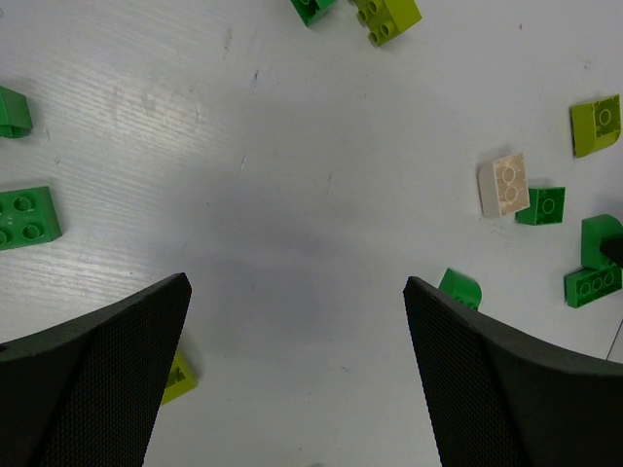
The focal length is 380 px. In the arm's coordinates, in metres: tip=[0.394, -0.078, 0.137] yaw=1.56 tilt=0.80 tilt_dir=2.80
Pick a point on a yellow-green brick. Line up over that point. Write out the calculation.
Yellow-green brick: pixel (179, 376)
Going straight down, the gripper lands at: (246, 237)
Gap right in the picture ≈ -0.048 m
Gap up in the picture ≈ -0.092 m
Picture right, in the arm's axes = (cos(yaw), sin(yaw)) = (cos(1.56), sin(1.56)) = (0.011, 1.000)
Picture up, in the arm's axes = (-sin(yaw), cos(yaw)) = (-1.000, 0.011)
Move = gap right * picture right + gap up * picture up = -0.048 * (0.011, 1.000) + (-0.092) * (-1.000, 0.011) = (0.091, -0.049) m
Goal = tip + move = (0.394, -0.078) + (0.091, -0.049) = (0.485, -0.127) m
Distance to move = sqrt(0.091^2 + (-0.049)^2) = 0.103 m
Lined up to begin with (within 0.02 m)? 0.103 >= 0.02, so no
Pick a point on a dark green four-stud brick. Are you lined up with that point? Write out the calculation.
Dark green four-stud brick: pixel (27, 216)
Going straight down, the gripper lands at: (246, 237)
Gap right in the picture ≈ -0.125 m
Gap up in the picture ≈ 0.018 m
Picture right, in the arm's axes = (cos(yaw), sin(yaw)) = (cos(1.56), sin(1.56)) = (0.011, 1.000)
Picture up, in the arm's axes = (-sin(yaw), cos(yaw)) = (-1.000, 0.011)
Move = gap right * picture right + gap up * picture up = -0.125 * (0.011, 1.000) + 0.018 * (-1.000, 0.011) = (-0.019, -0.125) m
Goal = tip + move = (0.394, -0.078) + (-0.019, -0.125) = (0.375, -0.203) m
Distance to move = sqrt((-0.019)^2 + (-0.125)^2) = 0.126 m
Lined up (within 0.02 m)? 0.126 >= 0.02, so no
